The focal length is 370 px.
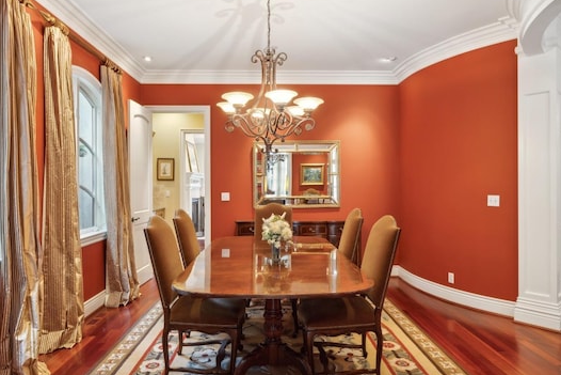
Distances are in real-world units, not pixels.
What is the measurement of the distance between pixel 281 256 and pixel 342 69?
3.16 metres

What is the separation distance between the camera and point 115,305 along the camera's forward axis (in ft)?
12.4

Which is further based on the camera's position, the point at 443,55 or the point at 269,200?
the point at 269,200

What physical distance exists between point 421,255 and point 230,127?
9.53ft

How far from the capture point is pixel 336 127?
5043mm

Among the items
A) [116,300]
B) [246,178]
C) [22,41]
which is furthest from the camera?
[246,178]

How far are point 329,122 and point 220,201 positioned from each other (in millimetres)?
1829

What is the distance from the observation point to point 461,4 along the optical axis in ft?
10.5

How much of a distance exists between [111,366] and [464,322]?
299cm

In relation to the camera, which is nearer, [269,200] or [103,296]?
[103,296]

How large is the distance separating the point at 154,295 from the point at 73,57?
101 inches

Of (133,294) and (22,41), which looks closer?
(22,41)

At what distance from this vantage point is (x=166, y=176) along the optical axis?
672 cm

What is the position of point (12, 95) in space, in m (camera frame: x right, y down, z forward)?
(-1.67, -0.57, 2.29)

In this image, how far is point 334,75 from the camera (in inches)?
197

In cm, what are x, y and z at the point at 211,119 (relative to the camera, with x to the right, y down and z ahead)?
(-93, -92, 500)

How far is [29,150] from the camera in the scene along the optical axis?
7.76ft

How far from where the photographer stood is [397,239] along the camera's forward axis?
2254 mm

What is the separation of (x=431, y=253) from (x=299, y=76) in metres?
2.81

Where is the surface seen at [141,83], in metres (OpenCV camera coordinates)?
(-1.88, -1.39, 4.99)

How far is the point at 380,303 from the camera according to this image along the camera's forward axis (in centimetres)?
229

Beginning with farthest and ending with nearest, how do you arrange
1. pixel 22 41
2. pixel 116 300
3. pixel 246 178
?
pixel 246 178
pixel 116 300
pixel 22 41

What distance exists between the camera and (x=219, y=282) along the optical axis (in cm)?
200
